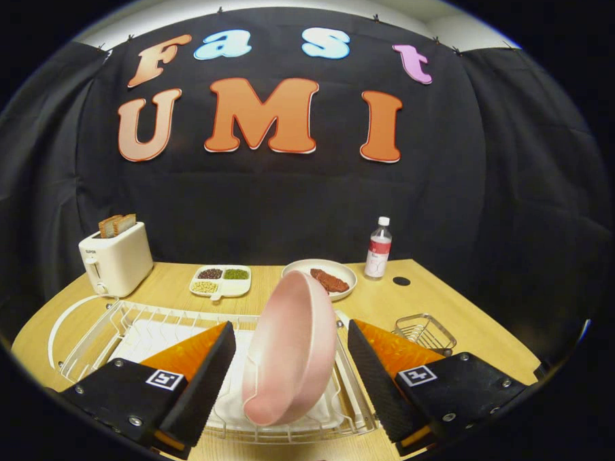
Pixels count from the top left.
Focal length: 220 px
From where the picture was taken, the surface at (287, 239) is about 0.709 meters away.
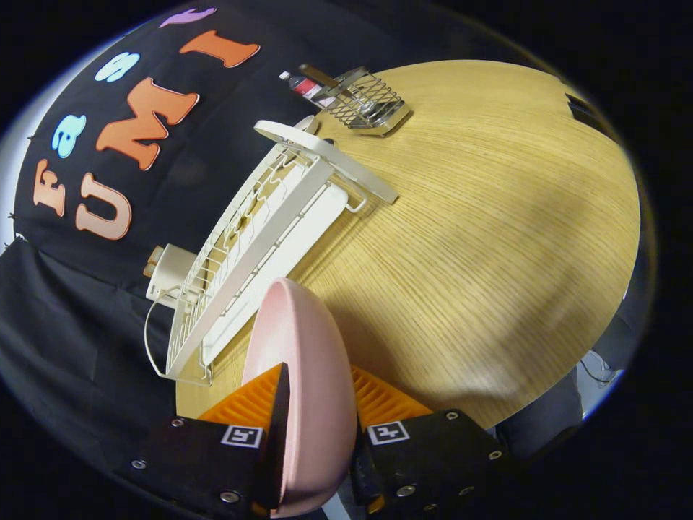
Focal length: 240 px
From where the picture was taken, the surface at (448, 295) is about 0.134 meters away.
